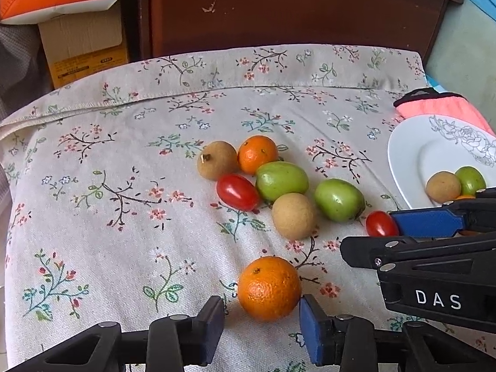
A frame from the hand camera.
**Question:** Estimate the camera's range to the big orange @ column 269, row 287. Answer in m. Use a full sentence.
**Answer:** The camera is separated from the big orange @ column 269, row 287 by 0.155 m.

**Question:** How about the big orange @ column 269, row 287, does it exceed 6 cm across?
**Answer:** nope

